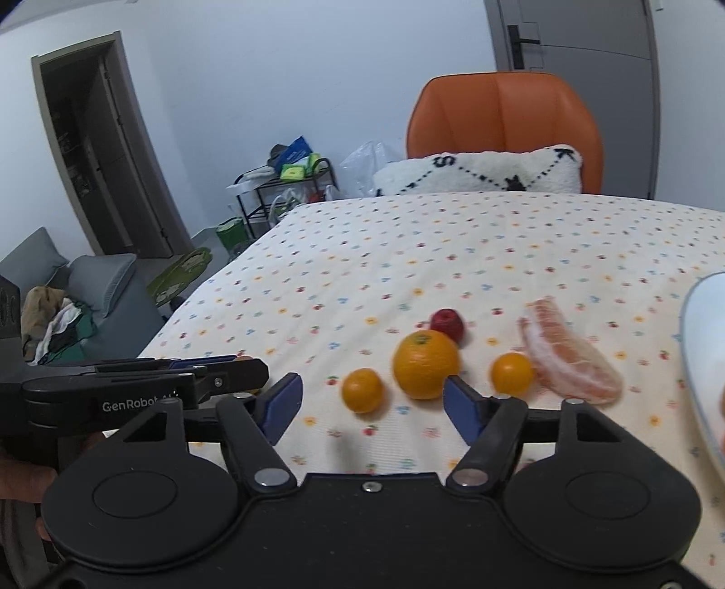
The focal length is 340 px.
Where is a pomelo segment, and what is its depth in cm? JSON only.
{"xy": [567, 356], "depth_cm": 16.4}
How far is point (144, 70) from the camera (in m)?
1.707
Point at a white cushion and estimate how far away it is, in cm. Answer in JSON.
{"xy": [479, 175], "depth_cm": 66.9}
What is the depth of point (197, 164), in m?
2.231
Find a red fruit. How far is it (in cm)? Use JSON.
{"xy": [446, 323], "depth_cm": 21.2}
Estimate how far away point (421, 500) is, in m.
0.051
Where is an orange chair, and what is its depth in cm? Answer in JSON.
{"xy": [504, 113], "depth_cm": 71.5}
